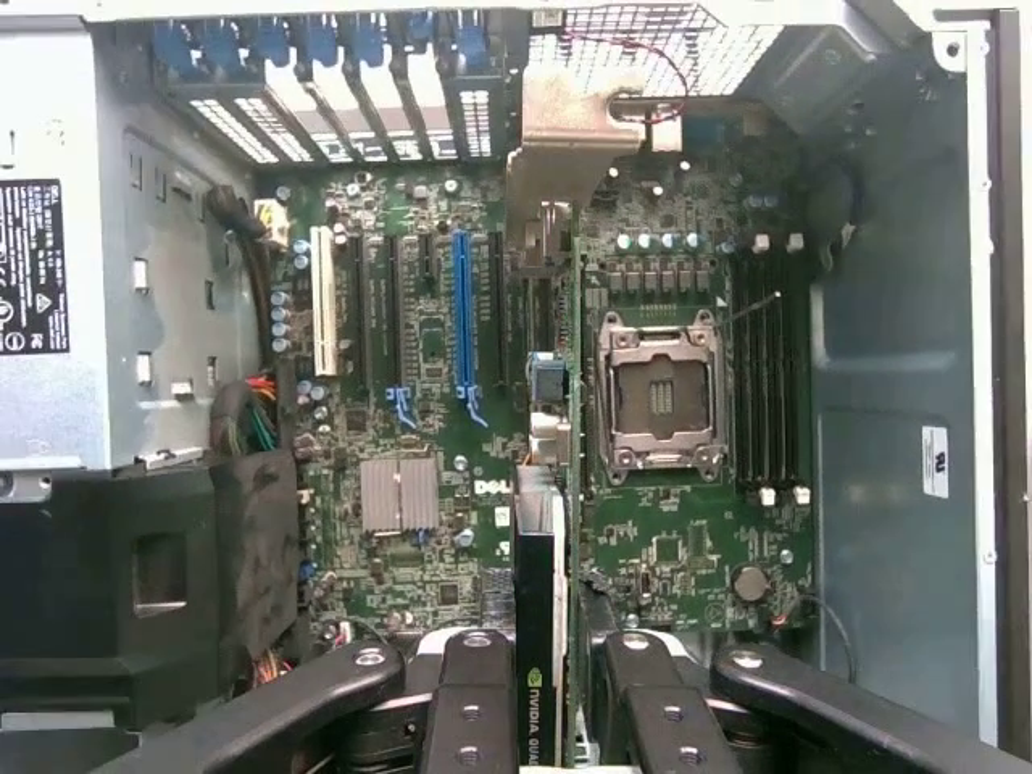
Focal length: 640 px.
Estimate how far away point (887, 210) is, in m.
0.301
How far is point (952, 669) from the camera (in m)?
0.256
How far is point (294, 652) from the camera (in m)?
0.364
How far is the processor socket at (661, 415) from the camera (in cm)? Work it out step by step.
Physical size ≈ 8.3 cm
Endpoints: (658, 328), (663, 468)
Size in the image = √((663 - 658)² + (468 - 328)²) = 140 px
Depth = focal length · physical size / size in the image = 640 · 8.3 / 140 = 37.9 cm
